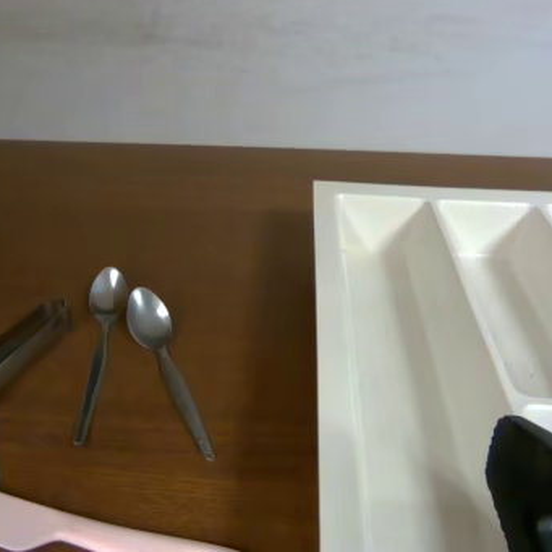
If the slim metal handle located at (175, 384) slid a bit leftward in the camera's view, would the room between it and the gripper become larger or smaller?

larger

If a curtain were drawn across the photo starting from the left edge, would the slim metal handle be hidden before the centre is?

yes

